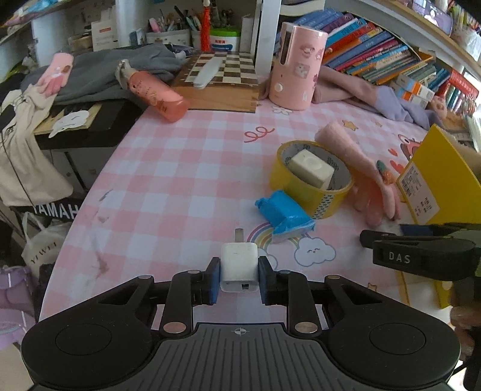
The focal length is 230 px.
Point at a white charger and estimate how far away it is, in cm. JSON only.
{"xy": [240, 266], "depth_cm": 13.2}
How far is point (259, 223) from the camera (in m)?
0.223
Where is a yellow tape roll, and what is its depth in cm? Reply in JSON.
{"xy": [310, 183], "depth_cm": 20.8}
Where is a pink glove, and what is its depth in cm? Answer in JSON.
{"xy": [358, 168], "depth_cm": 21.3}
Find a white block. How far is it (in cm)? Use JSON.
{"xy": [311, 167], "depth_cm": 20.5}
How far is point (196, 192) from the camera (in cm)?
23.9
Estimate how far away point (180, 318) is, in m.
0.065
